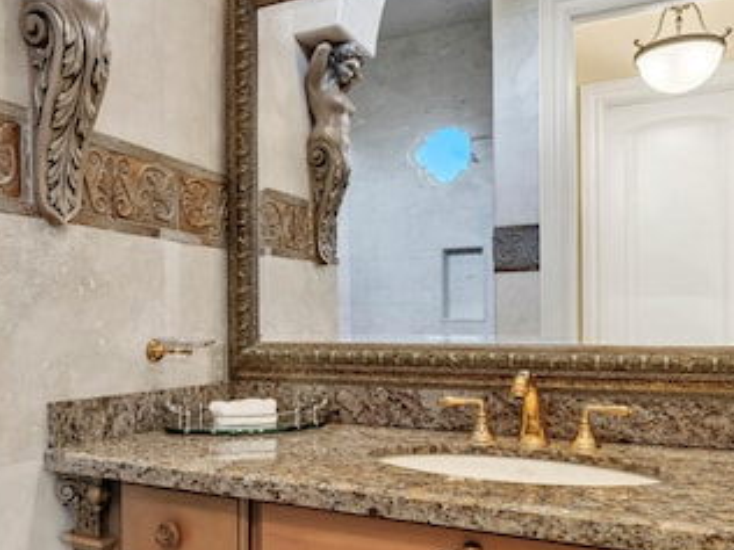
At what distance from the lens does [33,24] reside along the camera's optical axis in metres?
1.32

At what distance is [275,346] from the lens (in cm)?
181

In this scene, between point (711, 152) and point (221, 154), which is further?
point (221, 154)

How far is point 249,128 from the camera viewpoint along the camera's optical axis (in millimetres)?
1860

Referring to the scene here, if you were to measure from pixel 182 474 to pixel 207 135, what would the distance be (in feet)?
3.05

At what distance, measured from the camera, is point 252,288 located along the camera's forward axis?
1.84 meters

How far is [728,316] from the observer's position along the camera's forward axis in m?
1.40

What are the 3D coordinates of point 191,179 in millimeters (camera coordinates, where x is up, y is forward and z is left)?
(232, 1753, 430)

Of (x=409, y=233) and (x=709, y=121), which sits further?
(x=409, y=233)

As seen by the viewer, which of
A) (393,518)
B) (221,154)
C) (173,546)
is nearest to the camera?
(393,518)

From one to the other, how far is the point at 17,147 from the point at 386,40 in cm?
89

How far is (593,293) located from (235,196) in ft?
3.02

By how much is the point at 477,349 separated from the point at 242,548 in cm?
68

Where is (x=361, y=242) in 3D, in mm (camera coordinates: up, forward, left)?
(79, 1770, 15)

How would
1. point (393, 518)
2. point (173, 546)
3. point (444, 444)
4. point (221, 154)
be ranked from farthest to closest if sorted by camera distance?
point (221, 154) → point (444, 444) → point (173, 546) → point (393, 518)

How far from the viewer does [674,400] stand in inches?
55.4

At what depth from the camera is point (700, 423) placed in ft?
4.52

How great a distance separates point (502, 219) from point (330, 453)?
0.66 m

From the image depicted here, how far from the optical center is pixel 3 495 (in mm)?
1270

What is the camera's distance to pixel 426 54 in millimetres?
1729

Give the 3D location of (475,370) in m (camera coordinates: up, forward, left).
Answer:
(-0.21, 1.59, -0.24)

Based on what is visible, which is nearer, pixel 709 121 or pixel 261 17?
pixel 709 121

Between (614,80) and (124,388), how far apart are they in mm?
1234
